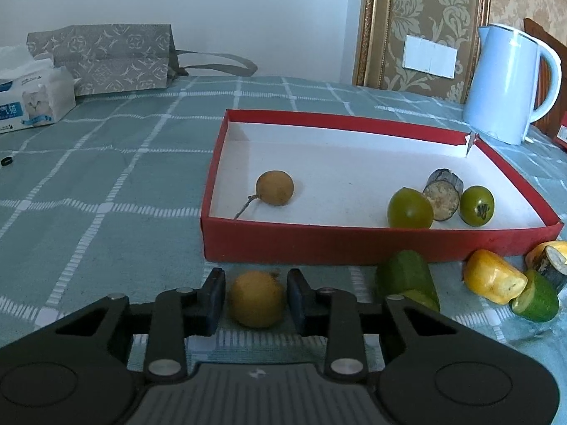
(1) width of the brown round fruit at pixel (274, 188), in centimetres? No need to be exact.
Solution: 3 cm
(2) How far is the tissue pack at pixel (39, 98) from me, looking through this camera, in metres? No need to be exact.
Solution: 0.34 m
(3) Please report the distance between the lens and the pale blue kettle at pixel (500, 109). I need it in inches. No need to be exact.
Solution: 17 in
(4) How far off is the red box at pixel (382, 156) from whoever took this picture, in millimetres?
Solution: 315 mm
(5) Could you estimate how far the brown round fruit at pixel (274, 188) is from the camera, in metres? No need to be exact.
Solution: 0.22 m
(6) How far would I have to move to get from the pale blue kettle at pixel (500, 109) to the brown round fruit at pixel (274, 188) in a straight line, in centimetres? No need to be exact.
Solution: 53 cm
